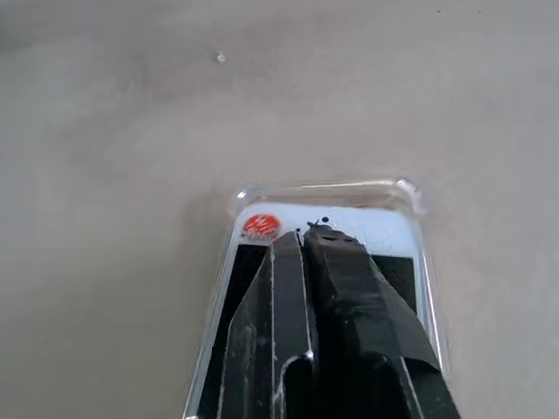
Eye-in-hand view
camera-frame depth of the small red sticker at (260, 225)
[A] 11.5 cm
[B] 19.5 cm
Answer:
[A]
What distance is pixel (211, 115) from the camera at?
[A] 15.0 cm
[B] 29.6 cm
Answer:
[A]
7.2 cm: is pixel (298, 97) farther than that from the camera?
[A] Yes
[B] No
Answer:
[A]
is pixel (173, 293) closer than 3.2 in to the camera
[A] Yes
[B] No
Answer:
[B]
